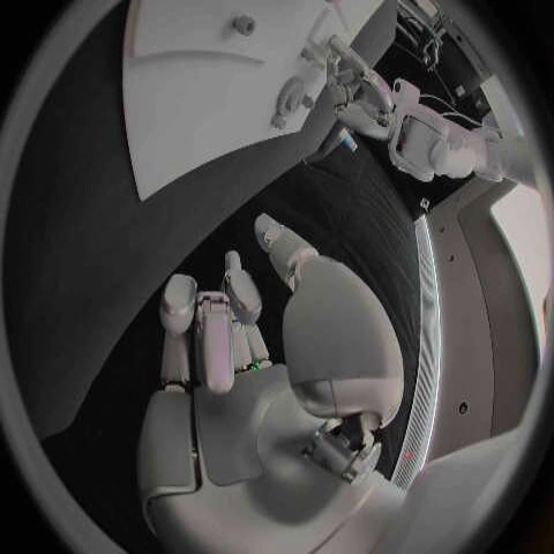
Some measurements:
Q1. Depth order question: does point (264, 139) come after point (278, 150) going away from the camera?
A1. No.

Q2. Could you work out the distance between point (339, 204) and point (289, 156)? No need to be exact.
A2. 826 millimetres.

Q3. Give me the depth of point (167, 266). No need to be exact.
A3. 250 millimetres.

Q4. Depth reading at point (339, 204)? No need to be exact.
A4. 1096 millimetres.

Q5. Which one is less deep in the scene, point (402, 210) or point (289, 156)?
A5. Point (289, 156).

